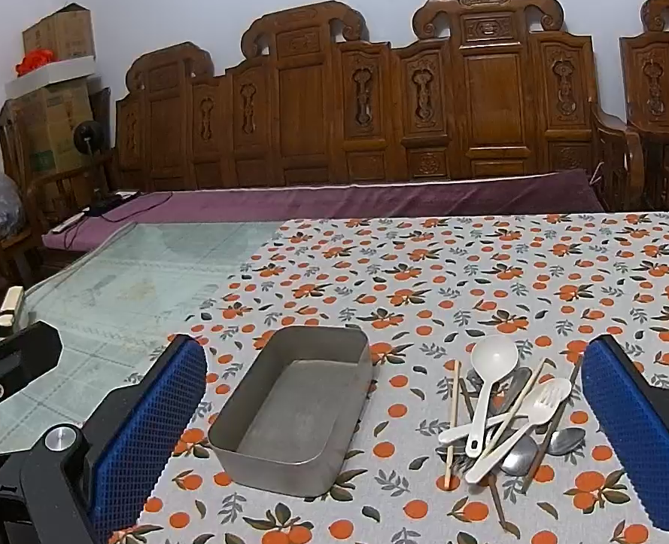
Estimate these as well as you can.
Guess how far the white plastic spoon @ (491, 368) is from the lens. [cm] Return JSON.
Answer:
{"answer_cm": 50.2}
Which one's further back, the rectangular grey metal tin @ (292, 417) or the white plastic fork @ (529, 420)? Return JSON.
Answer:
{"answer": "rectangular grey metal tin"}
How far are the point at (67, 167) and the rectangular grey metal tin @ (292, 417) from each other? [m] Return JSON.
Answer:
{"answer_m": 1.937}
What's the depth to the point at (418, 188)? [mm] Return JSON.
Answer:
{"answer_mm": 1473}
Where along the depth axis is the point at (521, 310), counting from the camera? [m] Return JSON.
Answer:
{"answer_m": 0.607}
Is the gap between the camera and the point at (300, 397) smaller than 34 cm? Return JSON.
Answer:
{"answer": false}
